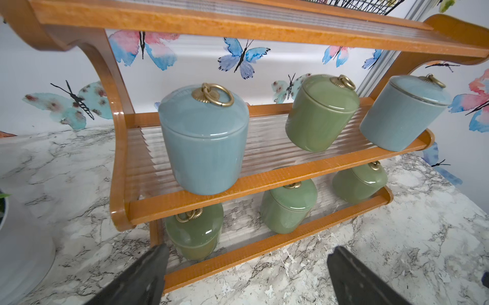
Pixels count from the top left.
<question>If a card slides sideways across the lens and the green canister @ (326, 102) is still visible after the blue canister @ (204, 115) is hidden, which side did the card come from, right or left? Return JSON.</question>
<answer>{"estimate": "left"}</answer>
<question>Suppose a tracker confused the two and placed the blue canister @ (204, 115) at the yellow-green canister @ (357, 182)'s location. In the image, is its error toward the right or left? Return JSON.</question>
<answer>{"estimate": "right"}</answer>
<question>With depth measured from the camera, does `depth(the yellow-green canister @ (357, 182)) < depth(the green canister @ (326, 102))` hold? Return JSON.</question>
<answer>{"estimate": "no"}</answer>
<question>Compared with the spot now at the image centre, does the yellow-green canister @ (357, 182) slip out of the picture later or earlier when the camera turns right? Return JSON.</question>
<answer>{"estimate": "later"}</answer>
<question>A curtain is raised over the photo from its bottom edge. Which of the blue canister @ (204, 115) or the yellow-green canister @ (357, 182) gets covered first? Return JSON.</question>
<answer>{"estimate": "the yellow-green canister"}</answer>
